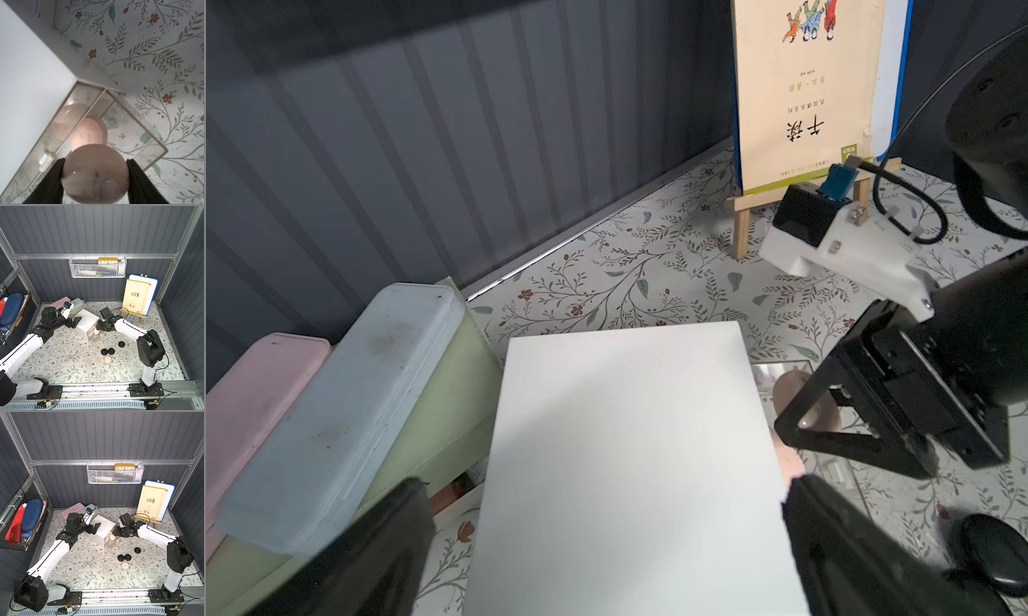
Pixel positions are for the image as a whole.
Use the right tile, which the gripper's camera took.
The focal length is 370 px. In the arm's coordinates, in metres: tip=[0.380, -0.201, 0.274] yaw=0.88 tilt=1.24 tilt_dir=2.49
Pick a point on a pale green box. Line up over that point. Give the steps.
Pale green box: pixel (442, 412)
Going straight down, the gripper lands at: (635, 574)
Error right in the image ≈ -0.149 m
Error up in the image ≈ 0.106 m
Image right, in the arm's axes = (cos(yaw), sin(yaw)) = (cos(0.88), sin(0.88)) = (0.637, 0.771)
Image up, in the arm's axes = (-sin(yaw), cos(yaw)) = (-0.771, 0.637)
Move = error right × image right + error up × image up = -0.149 × (0.637, 0.771) + 0.106 × (-0.771, 0.637) = (-0.177, -0.047) m
New position = tip + move = (0.380, -0.201) + (-0.177, -0.047) = (0.203, -0.248) m
Length of the move = √((-0.177)² + (-0.047)²) = 0.183 m
Lined up before moving (within 0.02 m)? 0.183 ≥ 0.02, so no
